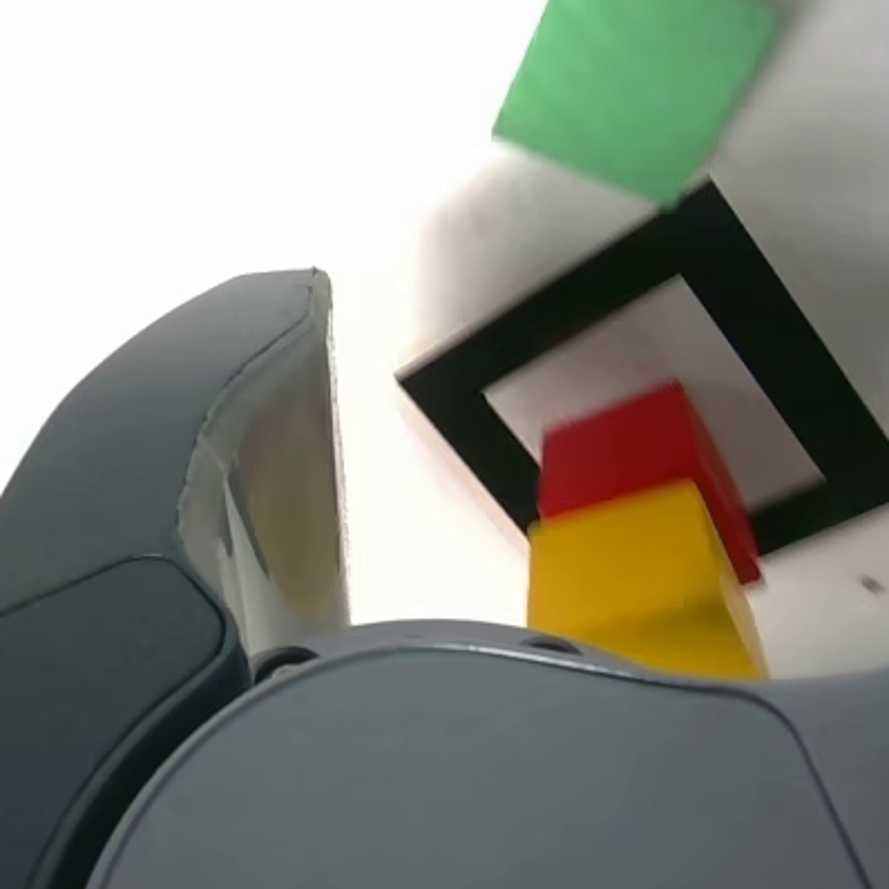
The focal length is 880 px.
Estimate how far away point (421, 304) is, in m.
0.237
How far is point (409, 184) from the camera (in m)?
0.223
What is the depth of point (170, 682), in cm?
6.4
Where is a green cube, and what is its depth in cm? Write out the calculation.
Position in the image: (646, 50)
Endpoints: (537, 27), (731, 113)
Size in the image = sqrt((731 - 537)^2 + (113 - 27)^2) = 212 px
Real size: about 4.1 cm
Depth = focal length * real size / size in the image = 880 * 4.1 / 212 = 17.0 cm
